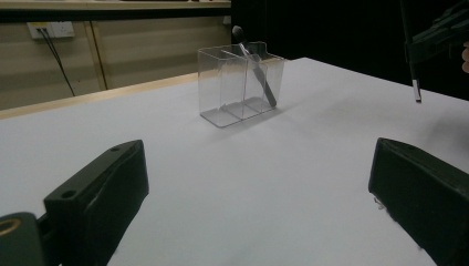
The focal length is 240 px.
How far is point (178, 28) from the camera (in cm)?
154.4
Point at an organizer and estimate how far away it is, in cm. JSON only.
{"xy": [240, 77], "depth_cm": 32.8}
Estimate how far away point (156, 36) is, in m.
1.478
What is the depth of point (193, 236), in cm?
20.0
